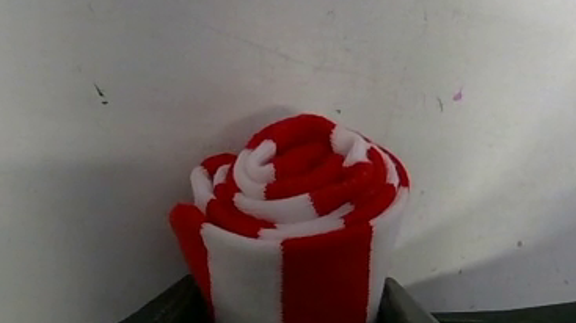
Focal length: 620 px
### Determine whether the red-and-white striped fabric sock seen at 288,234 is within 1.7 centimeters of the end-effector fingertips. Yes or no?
No.

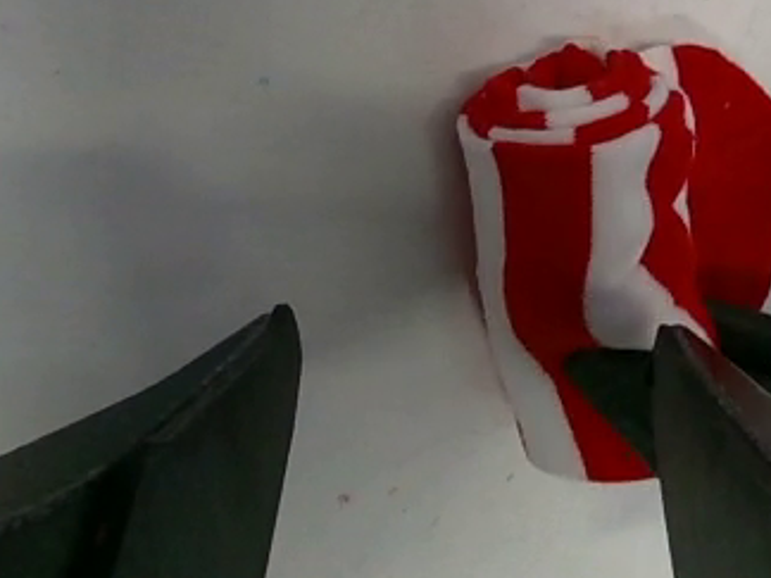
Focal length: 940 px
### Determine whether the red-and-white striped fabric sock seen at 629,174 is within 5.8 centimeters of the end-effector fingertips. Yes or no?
Yes.

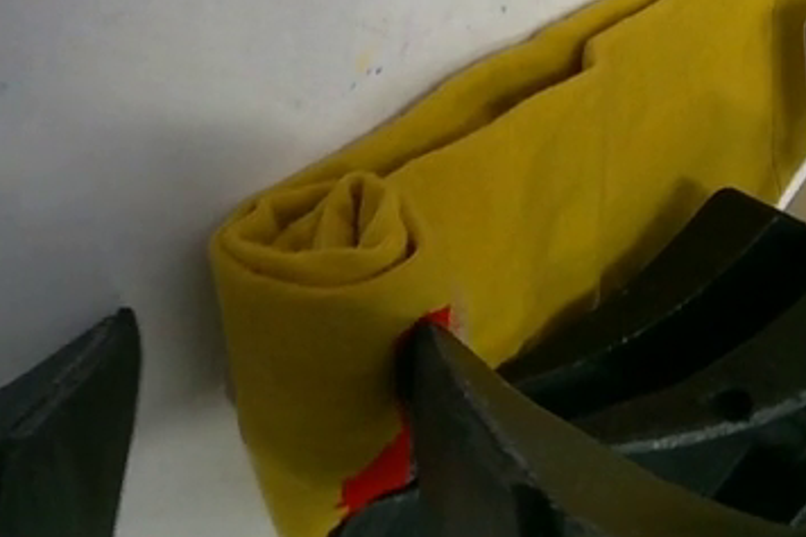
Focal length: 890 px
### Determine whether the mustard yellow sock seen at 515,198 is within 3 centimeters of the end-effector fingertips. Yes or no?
No.

